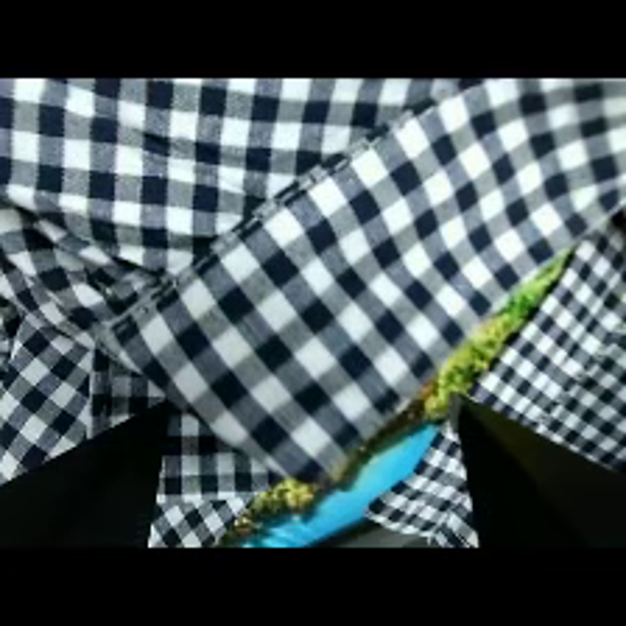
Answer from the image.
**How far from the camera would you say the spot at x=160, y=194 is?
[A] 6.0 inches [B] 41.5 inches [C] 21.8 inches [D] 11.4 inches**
[A] 6.0 inches

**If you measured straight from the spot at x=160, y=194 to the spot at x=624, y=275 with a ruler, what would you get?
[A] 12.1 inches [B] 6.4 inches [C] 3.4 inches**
[B] 6.4 inches

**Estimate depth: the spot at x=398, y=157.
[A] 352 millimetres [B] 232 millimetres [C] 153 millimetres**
[C] 153 millimetres

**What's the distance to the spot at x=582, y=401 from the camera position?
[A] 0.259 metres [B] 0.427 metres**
[A] 0.259 metres

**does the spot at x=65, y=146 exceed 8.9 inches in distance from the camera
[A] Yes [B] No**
[B] No

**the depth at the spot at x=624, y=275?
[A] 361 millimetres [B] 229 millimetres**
[B] 229 millimetres

